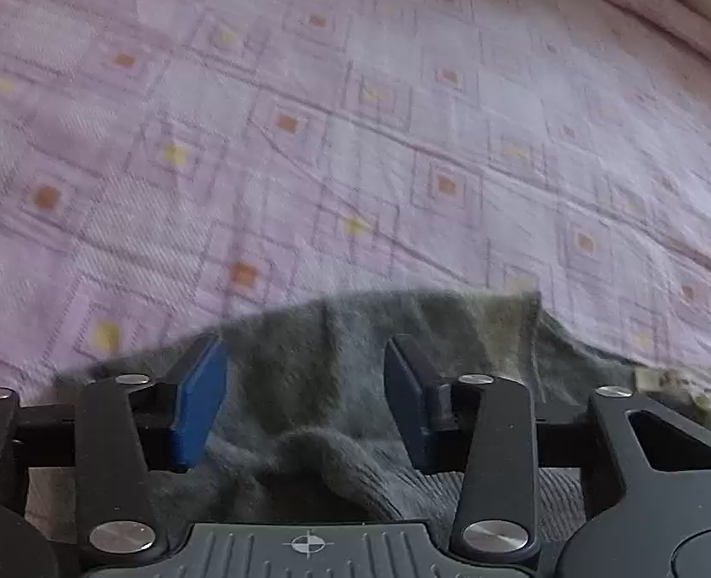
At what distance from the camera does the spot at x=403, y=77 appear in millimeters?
approximately 333 millimeters
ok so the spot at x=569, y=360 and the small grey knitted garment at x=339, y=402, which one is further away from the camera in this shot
the spot at x=569, y=360
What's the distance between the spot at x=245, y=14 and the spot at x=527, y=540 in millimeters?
approximately 310 millimeters
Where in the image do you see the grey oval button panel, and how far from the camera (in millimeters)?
I can't find the grey oval button panel in this picture.
